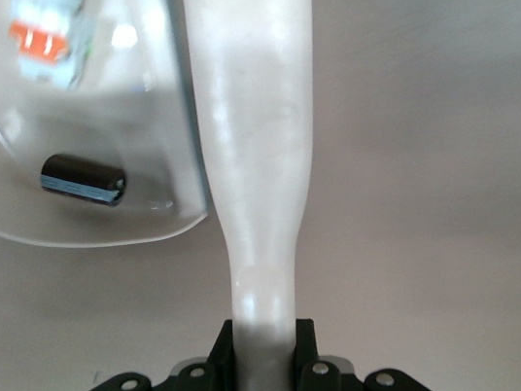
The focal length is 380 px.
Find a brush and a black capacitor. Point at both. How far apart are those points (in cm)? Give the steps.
Brush: pixel (257, 142), depth ≈ 13.7 cm
Black capacitor: pixel (82, 180), depth ≈ 27.8 cm
Difference in the image plane ≈ 14.4 cm
Depth difference = 27.8 - 13.7 = 14.1 cm
Total distance = sqrt(difference in the image plane^2 + depth difference^2) = sqrt(14.4^2 + 14.1^2) = 20.2 cm
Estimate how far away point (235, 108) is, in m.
0.134
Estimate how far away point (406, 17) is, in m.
0.239
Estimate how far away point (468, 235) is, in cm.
30.0
